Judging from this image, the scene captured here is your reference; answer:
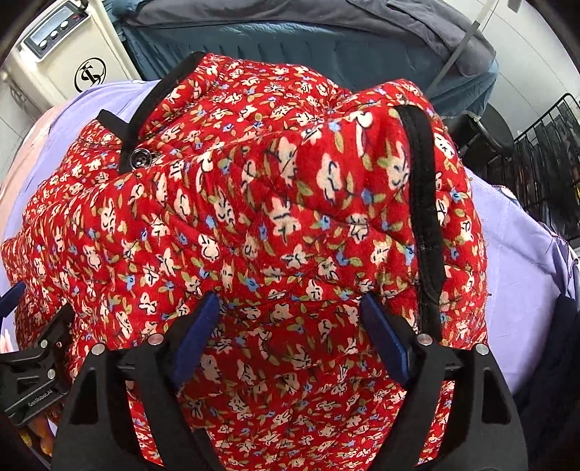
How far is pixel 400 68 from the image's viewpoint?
1.208ft

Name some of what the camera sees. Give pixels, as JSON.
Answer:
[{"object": "dark button", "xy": [140, 158]}, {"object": "jacket", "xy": [272, 217]}, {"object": "black-edged cuff", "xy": [424, 203]}]

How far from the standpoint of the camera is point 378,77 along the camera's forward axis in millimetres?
431

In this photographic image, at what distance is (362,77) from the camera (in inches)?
18.08
